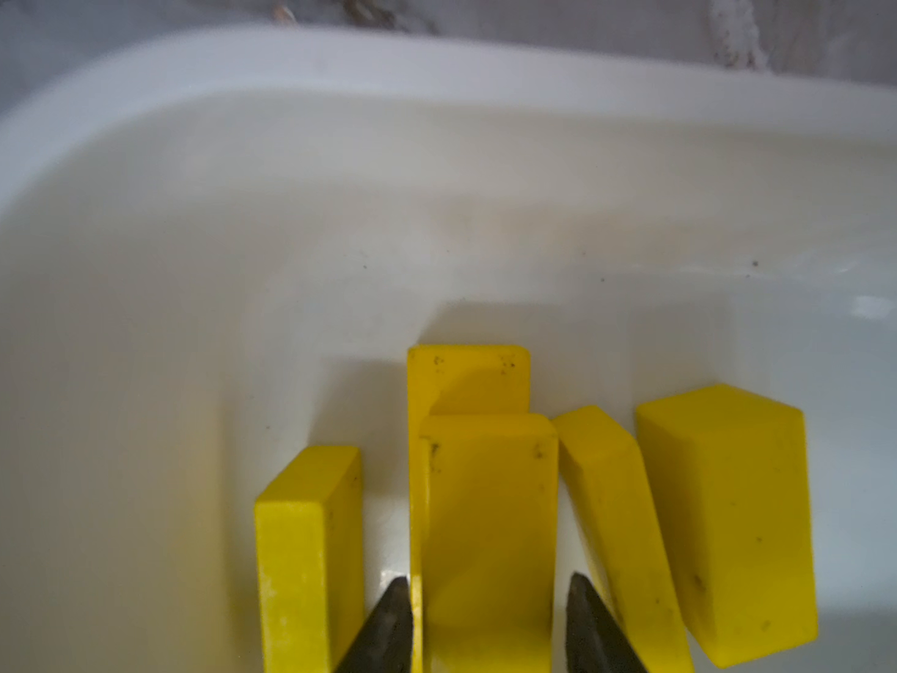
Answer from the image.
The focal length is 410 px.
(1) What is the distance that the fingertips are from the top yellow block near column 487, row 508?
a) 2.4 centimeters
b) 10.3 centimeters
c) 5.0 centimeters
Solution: a)
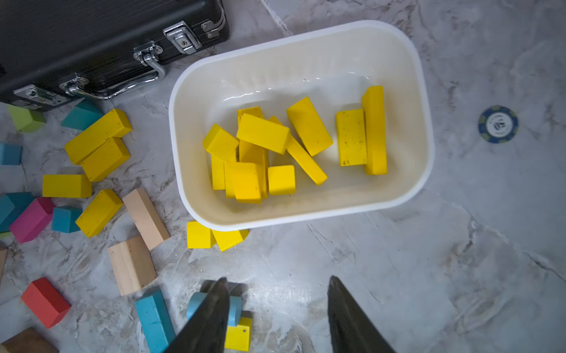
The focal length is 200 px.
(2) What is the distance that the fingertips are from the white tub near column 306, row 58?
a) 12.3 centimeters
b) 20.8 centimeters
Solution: b)
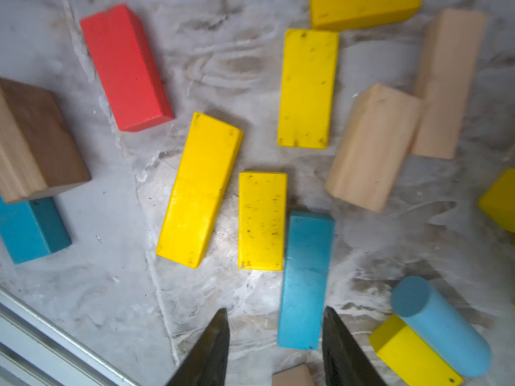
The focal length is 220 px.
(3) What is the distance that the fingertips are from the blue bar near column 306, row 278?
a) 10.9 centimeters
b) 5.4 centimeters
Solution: b)
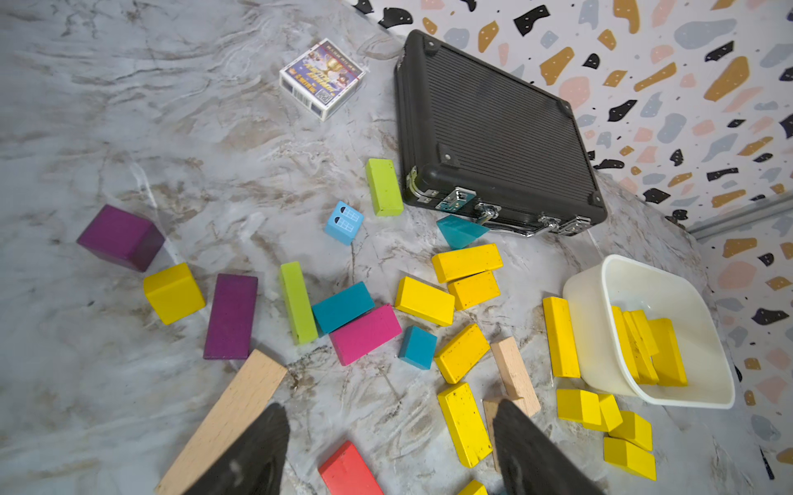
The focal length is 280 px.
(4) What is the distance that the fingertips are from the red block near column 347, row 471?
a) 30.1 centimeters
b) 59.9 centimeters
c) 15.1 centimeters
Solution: c)
